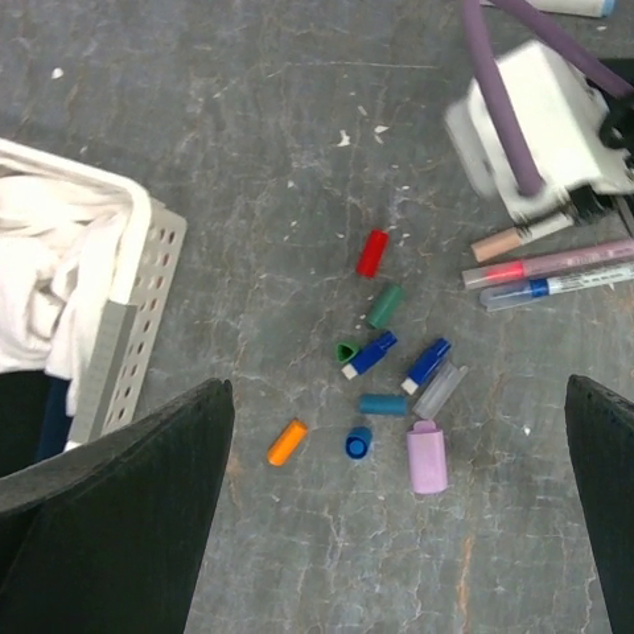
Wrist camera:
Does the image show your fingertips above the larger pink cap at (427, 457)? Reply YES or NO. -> YES.
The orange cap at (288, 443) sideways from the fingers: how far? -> Maybe 7.3 cm to the left.
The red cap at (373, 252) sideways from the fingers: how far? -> Maybe 1.7 cm to the left.
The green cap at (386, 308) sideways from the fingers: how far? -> Maybe 0.8 cm to the left.
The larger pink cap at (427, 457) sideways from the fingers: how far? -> Maybe 1.7 cm to the right.
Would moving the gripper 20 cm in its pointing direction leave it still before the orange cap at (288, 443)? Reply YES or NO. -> NO
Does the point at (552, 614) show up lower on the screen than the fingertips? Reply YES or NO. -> YES.
